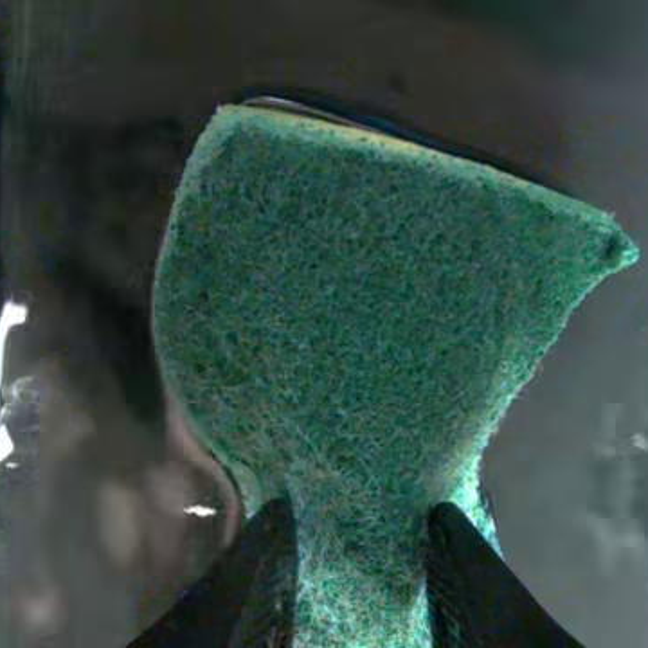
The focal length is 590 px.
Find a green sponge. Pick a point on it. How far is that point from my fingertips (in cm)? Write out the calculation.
Where the fingertips would meet: at (354, 532), depth ≈ 9.5 cm
Green sponge: at (378, 270), depth ≈ 8.2 cm
Forward = object depth − fingertip depth = 8.2 − 9.5 = -1.3 cm
Right of the fingertips ≈ 0.3 cm
Down from the fingertips ≈ -4.1 cm
Straight-line distance = √(forward² + right² + down²) = √((-1.3)² + 0.3² + (-4.1)²) = 4.3 cm
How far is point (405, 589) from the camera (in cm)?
9.1
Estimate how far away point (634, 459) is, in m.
0.13
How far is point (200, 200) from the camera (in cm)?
8.0
